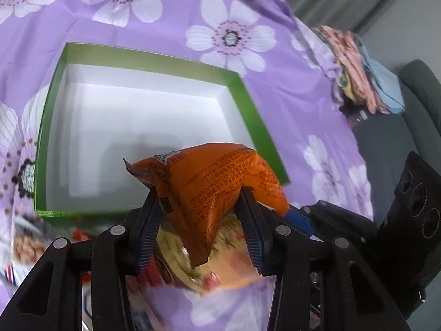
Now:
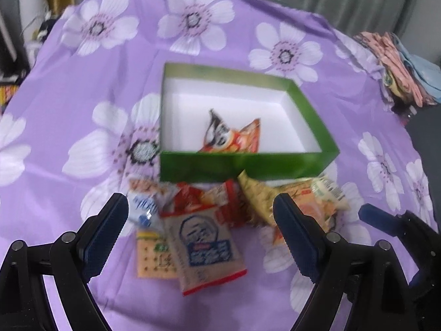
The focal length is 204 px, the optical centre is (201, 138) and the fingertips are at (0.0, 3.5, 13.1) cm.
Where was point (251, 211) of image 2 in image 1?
[171, 274]
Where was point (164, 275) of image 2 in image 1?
out of view
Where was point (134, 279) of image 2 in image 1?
out of view
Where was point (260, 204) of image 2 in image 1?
[181, 265]
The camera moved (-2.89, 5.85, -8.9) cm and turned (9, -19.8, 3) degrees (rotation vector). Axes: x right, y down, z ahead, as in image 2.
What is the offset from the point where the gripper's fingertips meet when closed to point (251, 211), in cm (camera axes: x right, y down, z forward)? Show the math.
In image 1: (171, 274)
Lens distortion: too large to triangulate
Depth ≈ 21.4 cm
Right of the camera ≈ 5.7 cm
Down from the camera ≈ 8.2 cm
From the fingertips = (right, down, depth) − fingertips = (5.7, 8.2, 21.4) − (0.0, 3.5, 13.1) = (5.7, 4.7, 8.3) cm
Is that point where the fingertips would close? no
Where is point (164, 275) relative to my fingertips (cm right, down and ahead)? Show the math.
In image 1: out of view, so can't triangulate
Depth ≈ 16.9 cm
Right of the camera ≈ -3.7 cm
Down from the camera ≈ 13.8 cm
From the fingertips = (right, down, depth) − fingertips = (-3.7, 13.8, 16.9) − (0.0, 3.5, 13.1) = (-3.7, 10.3, 3.8) cm
Is that point where the fingertips would close? no
